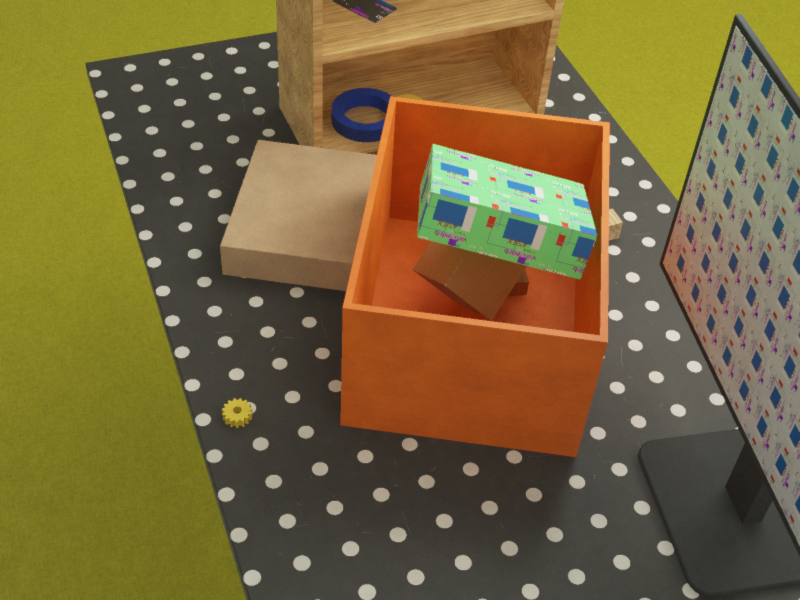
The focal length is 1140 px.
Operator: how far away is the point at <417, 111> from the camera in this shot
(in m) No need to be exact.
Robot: Roughly 1.6 meters.
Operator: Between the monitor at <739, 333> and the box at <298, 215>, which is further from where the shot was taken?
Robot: The box.
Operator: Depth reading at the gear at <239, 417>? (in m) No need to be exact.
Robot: Roughly 1.4 meters.
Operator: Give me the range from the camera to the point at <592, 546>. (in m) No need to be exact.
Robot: Roughly 1.4 meters.
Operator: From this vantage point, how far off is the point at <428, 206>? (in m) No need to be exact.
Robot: Roughly 1.3 meters.
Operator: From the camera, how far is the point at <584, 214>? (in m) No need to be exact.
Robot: Roughly 1.4 meters.
